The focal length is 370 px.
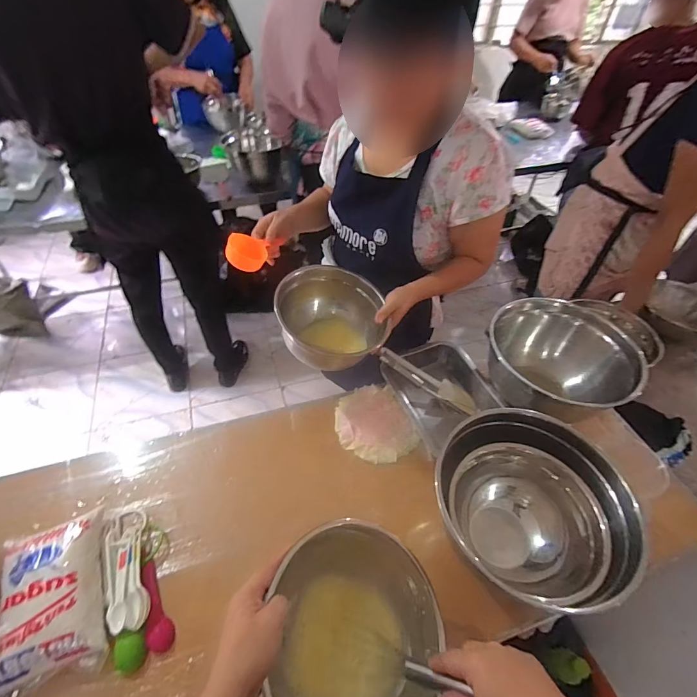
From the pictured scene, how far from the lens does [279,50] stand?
39.66 inches

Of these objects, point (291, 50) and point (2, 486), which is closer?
point (2, 486)

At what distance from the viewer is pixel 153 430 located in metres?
1.506

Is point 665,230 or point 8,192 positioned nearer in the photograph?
point 665,230

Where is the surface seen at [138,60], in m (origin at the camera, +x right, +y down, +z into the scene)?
(-0.498, -0.683, 0.888)

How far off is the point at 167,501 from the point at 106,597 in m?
0.145

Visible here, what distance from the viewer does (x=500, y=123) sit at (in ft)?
6.460

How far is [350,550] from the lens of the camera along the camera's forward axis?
547 millimetres

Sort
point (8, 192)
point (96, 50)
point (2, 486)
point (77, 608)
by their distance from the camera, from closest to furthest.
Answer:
point (77, 608)
point (2, 486)
point (96, 50)
point (8, 192)

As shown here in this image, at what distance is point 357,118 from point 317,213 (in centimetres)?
20.1

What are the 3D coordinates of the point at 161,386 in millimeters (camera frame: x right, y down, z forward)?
(-837, 170, 1653)

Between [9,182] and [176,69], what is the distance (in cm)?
79.8

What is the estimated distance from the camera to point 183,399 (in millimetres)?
1607

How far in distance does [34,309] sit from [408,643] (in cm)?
217.2

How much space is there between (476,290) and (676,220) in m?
1.214

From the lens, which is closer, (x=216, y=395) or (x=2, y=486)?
(x=2, y=486)

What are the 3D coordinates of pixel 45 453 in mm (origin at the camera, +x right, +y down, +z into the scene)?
(-1253, 435, 1520)

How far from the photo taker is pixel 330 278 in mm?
684

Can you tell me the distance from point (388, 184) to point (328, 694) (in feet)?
2.597

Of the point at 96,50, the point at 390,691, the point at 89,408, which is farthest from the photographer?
the point at 89,408

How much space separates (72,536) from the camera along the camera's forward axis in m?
0.542

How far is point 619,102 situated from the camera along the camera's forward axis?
1.397m

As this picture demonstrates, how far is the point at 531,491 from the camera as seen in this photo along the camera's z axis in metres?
0.573
